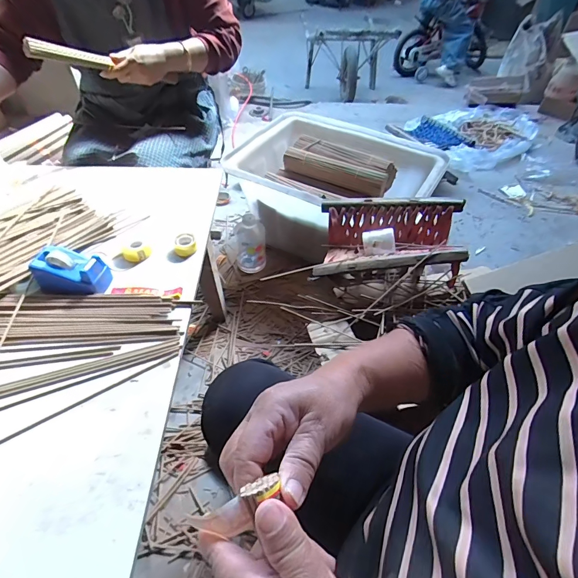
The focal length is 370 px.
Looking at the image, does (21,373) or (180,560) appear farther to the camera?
(180,560)

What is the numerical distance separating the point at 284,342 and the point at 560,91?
2.079 meters

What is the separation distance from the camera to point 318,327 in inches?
30.17

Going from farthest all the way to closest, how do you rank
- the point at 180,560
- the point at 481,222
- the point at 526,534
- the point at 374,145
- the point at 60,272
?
the point at 481,222 > the point at 374,145 > the point at 180,560 > the point at 60,272 > the point at 526,534

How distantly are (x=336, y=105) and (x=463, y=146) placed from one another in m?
0.724

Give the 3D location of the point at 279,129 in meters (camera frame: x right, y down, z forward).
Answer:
(-0.032, -0.524, 1.214)

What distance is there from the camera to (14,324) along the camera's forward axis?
51.7 centimetres

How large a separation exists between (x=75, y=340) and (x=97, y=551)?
261mm

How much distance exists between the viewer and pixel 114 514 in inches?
14.65

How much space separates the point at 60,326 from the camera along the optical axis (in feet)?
1.702

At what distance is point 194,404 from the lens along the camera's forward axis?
0.900 m

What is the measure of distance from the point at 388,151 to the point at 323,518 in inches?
40.36

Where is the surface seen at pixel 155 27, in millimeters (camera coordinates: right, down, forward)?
(-312, -610, 863)

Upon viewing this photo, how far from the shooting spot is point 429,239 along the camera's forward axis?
838 mm

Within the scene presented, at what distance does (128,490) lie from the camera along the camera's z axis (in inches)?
15.18

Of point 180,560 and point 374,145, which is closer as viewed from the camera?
point 180,560

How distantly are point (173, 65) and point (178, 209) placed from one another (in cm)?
41.2

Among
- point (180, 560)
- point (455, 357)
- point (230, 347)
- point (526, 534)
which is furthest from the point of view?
point (230, 347)

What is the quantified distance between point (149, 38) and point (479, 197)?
1.271 m

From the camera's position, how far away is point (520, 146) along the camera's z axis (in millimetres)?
1685

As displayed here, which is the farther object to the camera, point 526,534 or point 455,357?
point 455,357

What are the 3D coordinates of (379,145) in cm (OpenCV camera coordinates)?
(27.7, -43.8, 113.1)

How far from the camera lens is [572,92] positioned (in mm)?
1915
